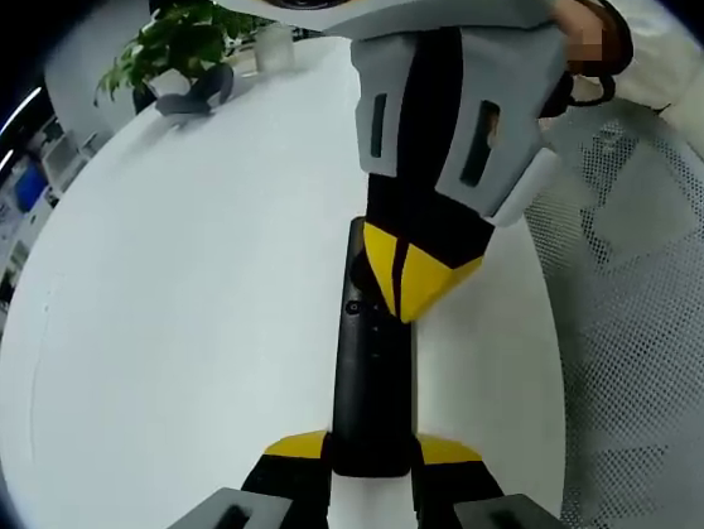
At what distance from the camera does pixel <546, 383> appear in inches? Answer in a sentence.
The camera is 4.6 inches from pixel <546, 383>.
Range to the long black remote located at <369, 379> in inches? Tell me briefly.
4.8 inches or so.
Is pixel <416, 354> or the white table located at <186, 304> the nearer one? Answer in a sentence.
Pixel <416, 354> is in front.
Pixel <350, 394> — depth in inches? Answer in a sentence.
I'd say 4.7 inches.
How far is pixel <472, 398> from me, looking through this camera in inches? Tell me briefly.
Estimated at 4.7 inches.
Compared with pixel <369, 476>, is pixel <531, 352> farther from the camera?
yep
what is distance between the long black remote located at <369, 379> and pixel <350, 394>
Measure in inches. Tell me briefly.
~0.5 inches
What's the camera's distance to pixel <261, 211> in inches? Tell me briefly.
Estimated at 8.3 inches.
